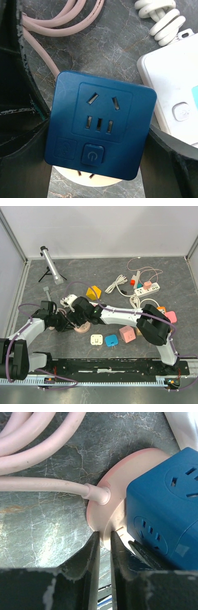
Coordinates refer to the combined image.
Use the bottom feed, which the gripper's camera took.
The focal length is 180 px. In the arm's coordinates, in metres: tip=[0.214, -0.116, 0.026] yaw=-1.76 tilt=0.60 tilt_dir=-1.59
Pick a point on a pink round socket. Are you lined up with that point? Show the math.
Pink round socket: at (122, 478)
Where the gripper would land if lowered vertically: (89, 516)
Gap right in the image ≈ 0.020 m
Gap up in the image ≈ 0.045 m
Image right, in the arm's axes = (cos(yaw), sin(yaw)) = (cos(-1.76), sin(-1.76)) = (-0.188, -0.982)
Image up, in the arm's axes = (-sin(yaw), cos(yaw)) = (0.982, -0.188)
Move = gap right · image right + gap up · image up = 0.020 · (-0.188, -0.982) + 0.045 · (0.982, -0.188) = (0.040, -0.028) m
New position = tip + move = (0.214, -0.116) + (0.040, -0.028) = (0.254, -0.144) m
Distance to move = √(0.040² + (-0.028)²) = 0.049 m
Lined up (within 0.02 m)? 0.049 ≥ 0.02, so no
